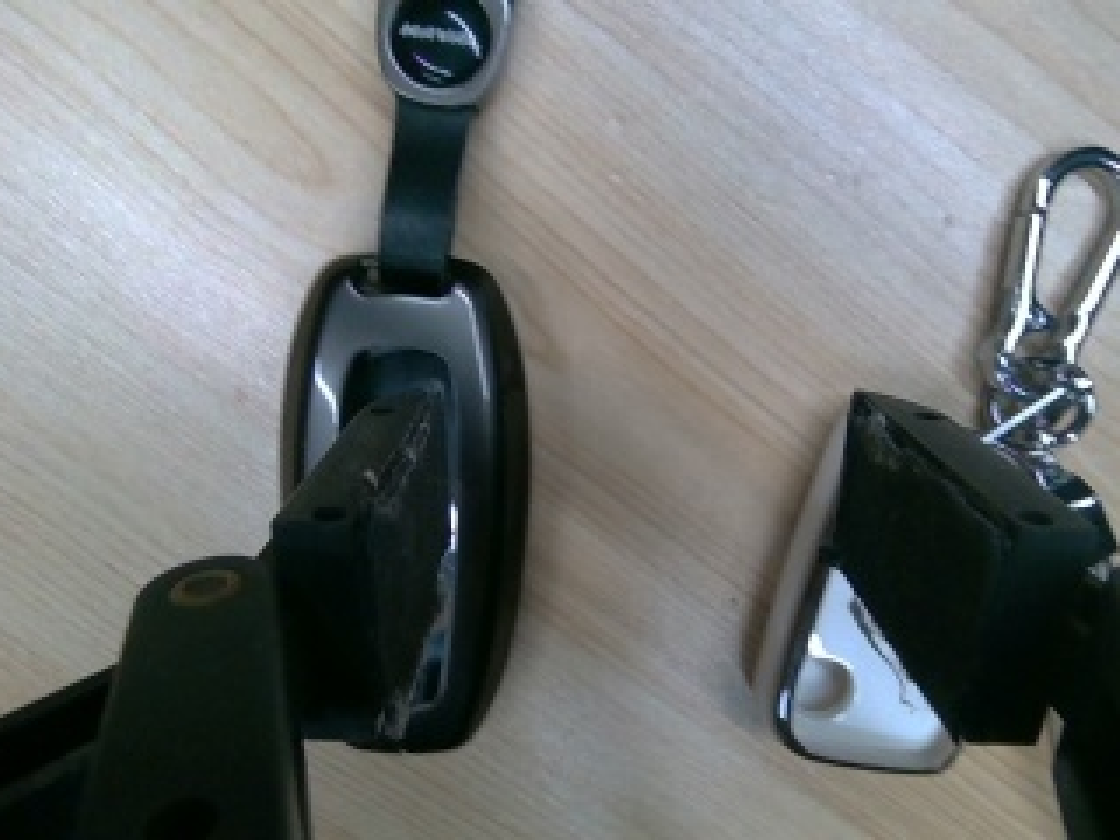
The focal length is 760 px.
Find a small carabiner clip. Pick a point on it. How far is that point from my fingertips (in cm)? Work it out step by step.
Where the fingertips would meet: pixel (643, 464), depth ≈ 11.2 cm
Small carabiner clip: pixel (1041, 390), depth ≈ 13.7 cm
Ahead = object depth - fingertip depth = 13.7 - 11.2 = 2.5 cm
Right of the fingertips ≈ 7.4 cm
Down from the fingertips ≈ -1.2 cm
Distance = √(ahead² + right² + down²) = √(2.5² + 7.4² + (-1.2)²) = 7.9 cm
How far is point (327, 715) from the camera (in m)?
0.07
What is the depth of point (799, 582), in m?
0.14
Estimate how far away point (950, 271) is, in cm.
13.9
